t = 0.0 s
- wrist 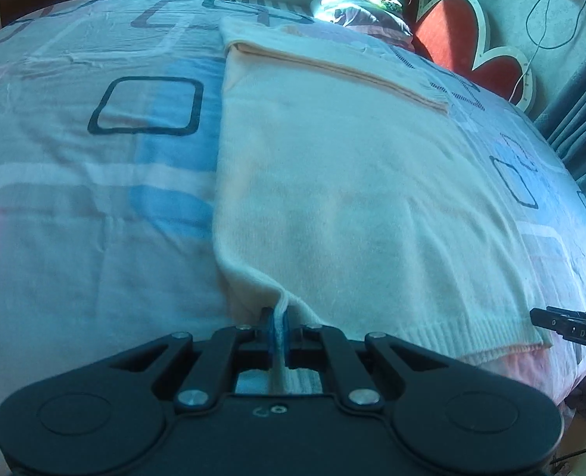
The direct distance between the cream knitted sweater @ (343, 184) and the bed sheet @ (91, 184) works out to 7.8 inches.
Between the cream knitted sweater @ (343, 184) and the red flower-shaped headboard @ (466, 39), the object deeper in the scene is the red flower-shaped headboard.
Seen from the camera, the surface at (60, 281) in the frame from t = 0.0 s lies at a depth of 5.1 inches.
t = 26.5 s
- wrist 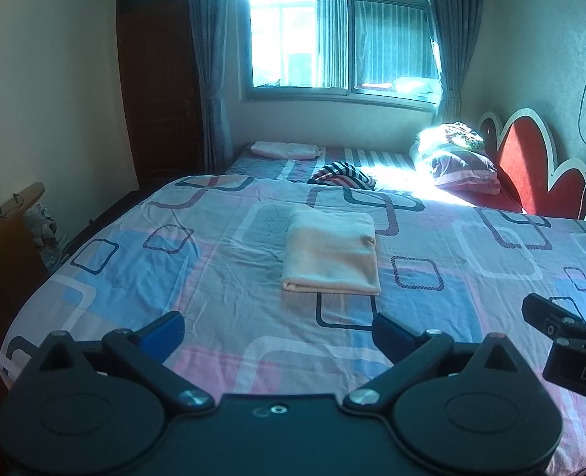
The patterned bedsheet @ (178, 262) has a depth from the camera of 22.9 inches.
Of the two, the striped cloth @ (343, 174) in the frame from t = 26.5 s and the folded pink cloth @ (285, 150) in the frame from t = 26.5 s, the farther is the folded pink cloth.
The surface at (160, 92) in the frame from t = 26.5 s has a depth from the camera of 86.4 inches.
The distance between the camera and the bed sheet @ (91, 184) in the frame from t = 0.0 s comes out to 6.7 inches.
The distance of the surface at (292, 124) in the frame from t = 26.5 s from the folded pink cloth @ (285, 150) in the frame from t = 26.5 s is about 13.6 inches.
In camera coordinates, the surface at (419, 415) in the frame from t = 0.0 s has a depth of 2.0 inches.
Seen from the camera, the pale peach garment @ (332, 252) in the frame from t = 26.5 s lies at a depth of 23.1 inches.
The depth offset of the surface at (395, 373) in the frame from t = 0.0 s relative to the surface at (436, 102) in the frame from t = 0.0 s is -13.7 inches.
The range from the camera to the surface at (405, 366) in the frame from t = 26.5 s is 2.9 inches.
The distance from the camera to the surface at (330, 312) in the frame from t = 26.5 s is 19.2 inches.
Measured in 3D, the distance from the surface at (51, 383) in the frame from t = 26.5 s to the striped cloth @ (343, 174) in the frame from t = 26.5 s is 54.4 inches.
